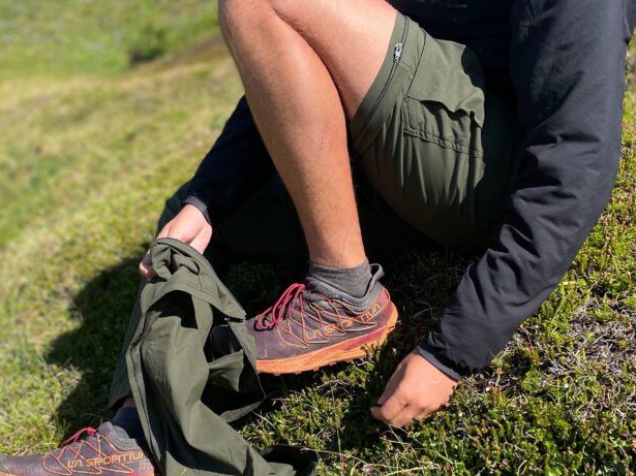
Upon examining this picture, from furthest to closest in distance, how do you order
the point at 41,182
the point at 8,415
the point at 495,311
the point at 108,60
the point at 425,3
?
the point at 108,60, the point at 41,182, the point at 8,415, the point at 425,3, the point at 495,311

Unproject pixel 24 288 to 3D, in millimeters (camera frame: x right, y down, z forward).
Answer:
(-2639, 453, 6306)

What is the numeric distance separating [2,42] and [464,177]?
26.2 metres

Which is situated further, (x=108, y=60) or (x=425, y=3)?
(x=108, y=60)

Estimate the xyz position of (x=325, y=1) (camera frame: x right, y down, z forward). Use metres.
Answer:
(0.02, -0.93, 2.91)

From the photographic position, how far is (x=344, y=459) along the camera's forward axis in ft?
11.0

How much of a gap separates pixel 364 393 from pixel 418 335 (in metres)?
0.38

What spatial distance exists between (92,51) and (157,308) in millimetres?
21403

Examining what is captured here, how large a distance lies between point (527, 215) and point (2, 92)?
19.4m

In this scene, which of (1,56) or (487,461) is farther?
(1,56)

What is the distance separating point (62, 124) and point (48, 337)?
9.68 meters

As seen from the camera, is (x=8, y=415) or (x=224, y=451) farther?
(x=8, y=415)

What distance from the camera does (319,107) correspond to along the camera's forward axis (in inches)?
116

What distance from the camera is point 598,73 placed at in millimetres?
2698

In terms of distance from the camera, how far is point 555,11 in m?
2.73

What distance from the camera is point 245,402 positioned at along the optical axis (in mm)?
3563

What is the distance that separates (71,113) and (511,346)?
43.7 feet

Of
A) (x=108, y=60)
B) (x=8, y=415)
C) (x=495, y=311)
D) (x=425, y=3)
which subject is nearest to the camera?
(x=495, y=311)

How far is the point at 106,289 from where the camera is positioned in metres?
5.57

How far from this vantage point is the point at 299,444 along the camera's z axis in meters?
3.53

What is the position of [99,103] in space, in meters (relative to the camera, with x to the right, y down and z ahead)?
(-4.54, -2.79, 14.91)

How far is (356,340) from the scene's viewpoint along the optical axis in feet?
10.9

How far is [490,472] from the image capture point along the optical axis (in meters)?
3.11
